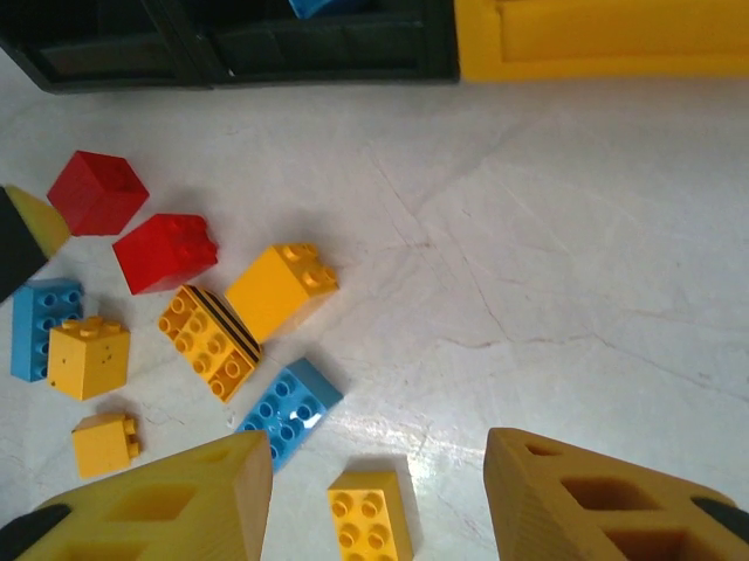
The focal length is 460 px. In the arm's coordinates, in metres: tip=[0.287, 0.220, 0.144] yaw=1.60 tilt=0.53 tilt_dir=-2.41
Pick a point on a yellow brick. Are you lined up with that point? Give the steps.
Yellow brick: pixel (287, 283)
Going straight down, the gripper lands at: (475, 340)
Offset right in the image ≈ -0.081 m
Offset up in the image ≈ 0.027 m
Image right, in the arm's axes = (cos(yaw), sin(yaw)) = (cos(1.60), sin(1.60)) = (-0.029, 1.000)
Image up, in the arm's axes = (-sin(yaw), cos(yaw)) = (-1.000, -0.029)
Move = offset right × image right + offset up × image up = -0.081 × (-0.029, 1.000) + 0.027 × (-1.000, -0.029) = (-0.025, -0.082) m
New position = tip + move = (0.287, 0.220) + (-0.025, -0.082) = (0.262, 0.138) m
Length of the move = √((-0.025)² + (-0.082)²) = 0.086 m
Lined up (within 0.02 m)? 0.086 ≥ 0.02, so no
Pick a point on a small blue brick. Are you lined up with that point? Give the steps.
Small blue brick: pixel (42, 303)
Going straight down, the gripper lands at: (475, 340)
Offset right in the image ≈ -0.263 m
Offset up in the image ≈ 0.012 m
Image right, in the arm's axes = (cos(yaw), sin(yaw)) = (cos(1.60), sin(1.60)) = (-0.029, 1.000)
Image up, in the arm's axes = (-sin(yaw), cos(yaw)) = (-1.000, -0.029)
Move = offset right × image right + offset up × image up = -0.263 × (-0.029, 1.000) + 0.012 × (-1.000, -0.029) = (-0.004, -0.263) m
New position = tip + move = (0.287, 0.220) + (-0.004, -0.263) = (0.283, -0.043) m
Length of the move = √((-0.004)² + (-0.263)²) = 0.263 m
Lined up (within 0.02 m)? 0.263 ≥ 0.02, so no
